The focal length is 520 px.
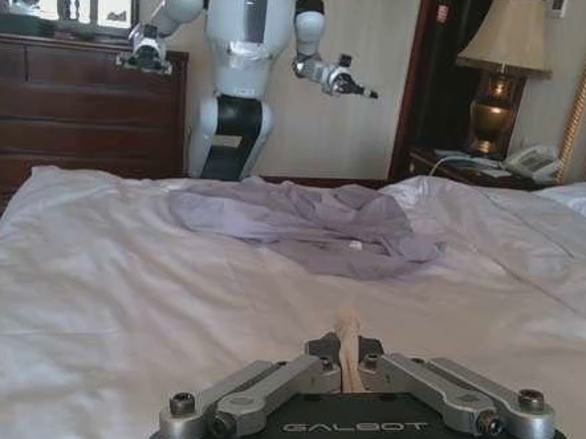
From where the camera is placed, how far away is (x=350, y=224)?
3.947ft

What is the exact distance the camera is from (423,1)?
11.320 ft

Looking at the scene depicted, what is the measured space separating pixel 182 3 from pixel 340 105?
2.060 meters

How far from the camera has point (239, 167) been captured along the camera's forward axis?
86.55 inches

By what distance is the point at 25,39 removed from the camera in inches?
97.94

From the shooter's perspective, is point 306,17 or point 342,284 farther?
point 306,17

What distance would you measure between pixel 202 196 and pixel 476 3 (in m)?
2.925

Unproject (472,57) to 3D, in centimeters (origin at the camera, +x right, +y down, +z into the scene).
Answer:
(81.6, -73.4, 234.9)

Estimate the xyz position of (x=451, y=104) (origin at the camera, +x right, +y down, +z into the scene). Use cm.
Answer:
(109.6, -79.6, 358.1)

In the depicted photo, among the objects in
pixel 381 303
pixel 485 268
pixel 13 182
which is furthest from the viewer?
pixel 13 182

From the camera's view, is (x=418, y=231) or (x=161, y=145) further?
(x=161, y=145)

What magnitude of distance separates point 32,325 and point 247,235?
0.486 m

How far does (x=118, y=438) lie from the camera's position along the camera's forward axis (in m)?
0.548

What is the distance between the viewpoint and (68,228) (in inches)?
41.80

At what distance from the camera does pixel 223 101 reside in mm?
1850

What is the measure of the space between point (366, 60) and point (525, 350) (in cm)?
301.0

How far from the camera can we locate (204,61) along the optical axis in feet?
10.582

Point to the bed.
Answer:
(85, 288)
